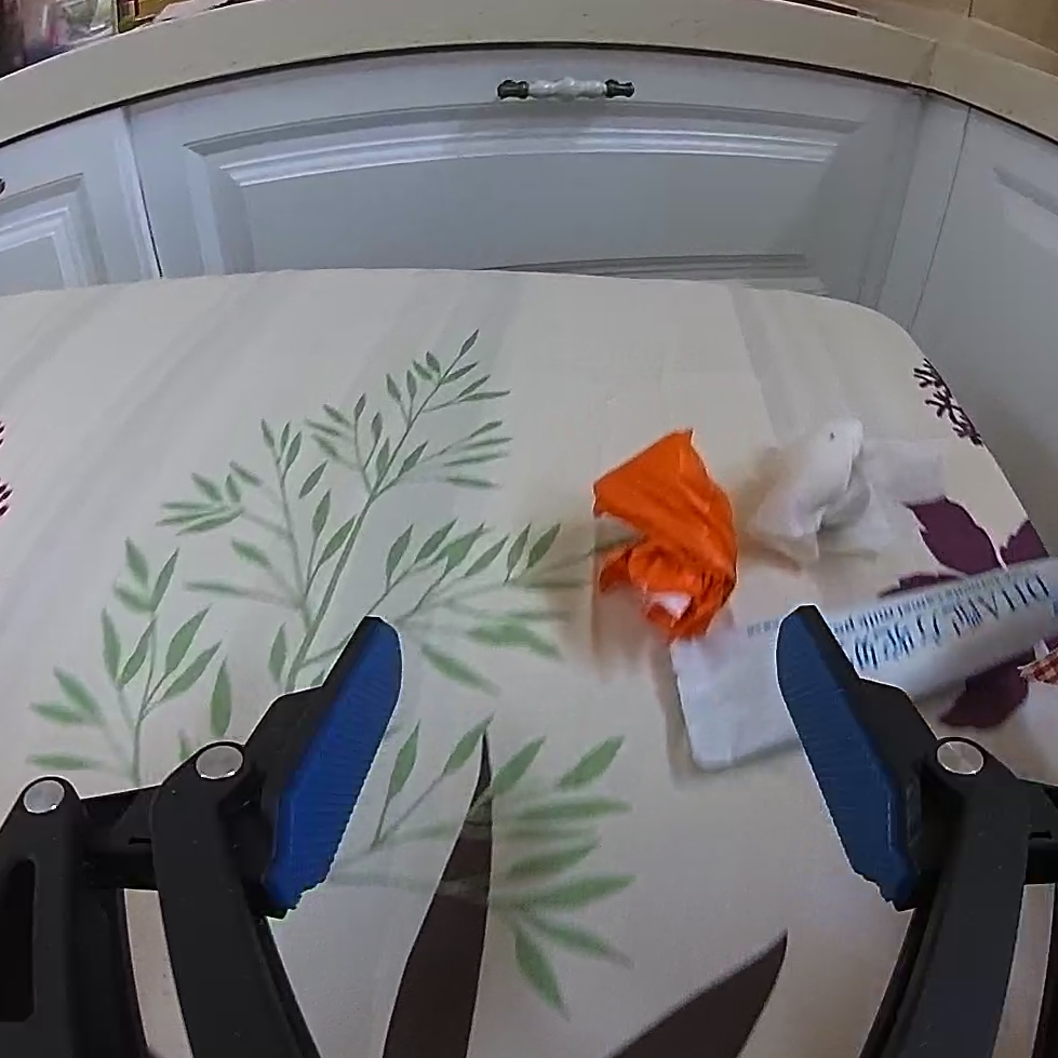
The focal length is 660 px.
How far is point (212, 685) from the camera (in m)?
0.164
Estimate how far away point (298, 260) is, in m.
0.558
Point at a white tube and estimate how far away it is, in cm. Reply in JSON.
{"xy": [958, 610], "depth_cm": 16.8}
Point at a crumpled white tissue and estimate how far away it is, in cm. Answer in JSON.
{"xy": [839, 480], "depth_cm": 20.7}
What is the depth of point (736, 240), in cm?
66.9
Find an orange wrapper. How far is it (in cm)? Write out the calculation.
Position in the image: (671, 534)
Endpoints: (662, 437), (671, 642)
Apparent span = √((671 - 662)² + (642 - 437)²) = 205 px
Real span ≈ 5.9 cm
Distance = focal length × real span / apparent span = 660 × 5.9 / 205 = 19.0 cm
